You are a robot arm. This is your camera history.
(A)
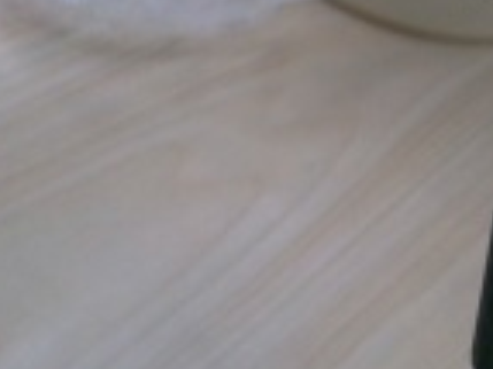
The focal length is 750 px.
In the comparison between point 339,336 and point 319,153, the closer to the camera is point 339,336.
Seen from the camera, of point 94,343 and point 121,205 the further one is point 121,205.
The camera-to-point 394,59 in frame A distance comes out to twenty-five centimetres.
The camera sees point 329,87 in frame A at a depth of twenty-three centimetres.
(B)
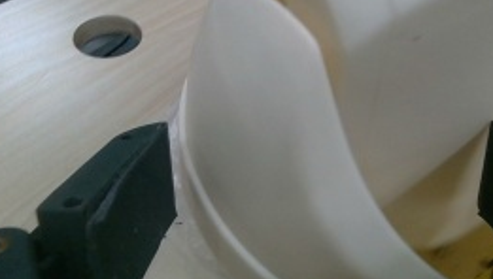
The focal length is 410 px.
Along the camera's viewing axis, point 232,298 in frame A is eighteen centimetres out.
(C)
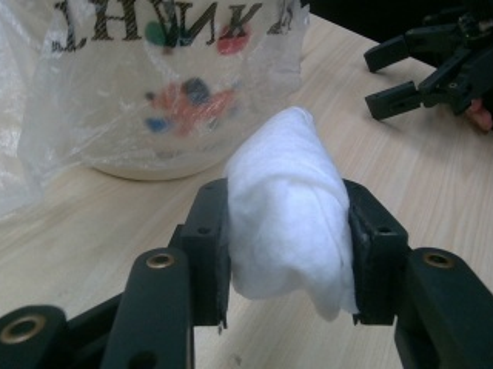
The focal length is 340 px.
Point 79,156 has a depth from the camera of fourteen centimetres.
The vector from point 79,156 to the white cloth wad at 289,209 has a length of ten centimetres.
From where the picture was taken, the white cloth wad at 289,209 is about nine centimetres away.
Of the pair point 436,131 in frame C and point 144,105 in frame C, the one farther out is point 436,131 in frame C.
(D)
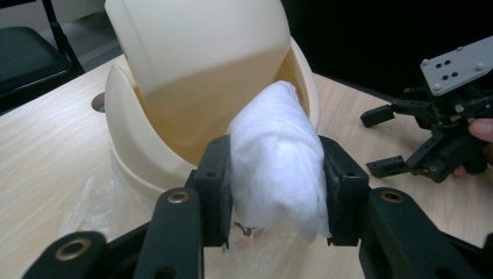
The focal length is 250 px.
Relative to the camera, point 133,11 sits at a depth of eleven centimetres.
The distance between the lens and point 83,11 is one hundred fifty-four centimetres.
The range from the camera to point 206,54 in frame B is nine centimetres.
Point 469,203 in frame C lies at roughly twenty-five centimetres from the camera.
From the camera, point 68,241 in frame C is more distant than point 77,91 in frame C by four centimetres.
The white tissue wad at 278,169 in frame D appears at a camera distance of eight centimetres.
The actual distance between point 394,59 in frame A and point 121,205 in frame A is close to eleven centimetres.
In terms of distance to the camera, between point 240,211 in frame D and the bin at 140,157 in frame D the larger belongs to the bin at 140,157 in frame D.
